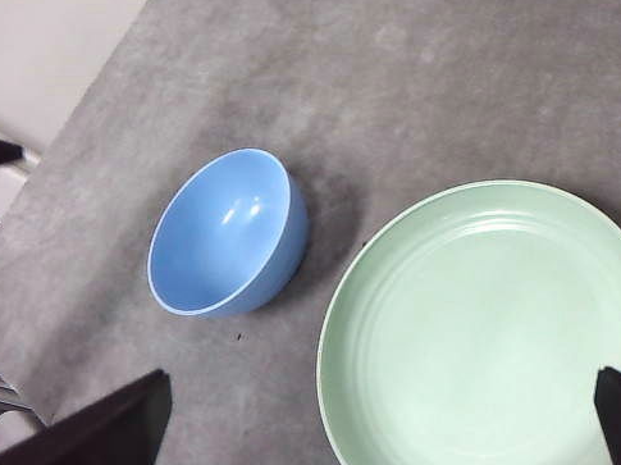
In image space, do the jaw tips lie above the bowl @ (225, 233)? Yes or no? no
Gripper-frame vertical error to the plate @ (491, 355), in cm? down: 10.5 centimetres
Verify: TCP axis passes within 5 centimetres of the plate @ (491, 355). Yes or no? no
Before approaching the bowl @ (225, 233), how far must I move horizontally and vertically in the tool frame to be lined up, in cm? left: 13.3 centimetres / down: 9.3 centimetres
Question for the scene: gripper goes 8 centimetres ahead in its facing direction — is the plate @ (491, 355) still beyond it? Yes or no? yes
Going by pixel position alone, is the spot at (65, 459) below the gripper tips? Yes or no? yes
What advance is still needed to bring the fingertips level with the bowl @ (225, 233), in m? 0.356 metres
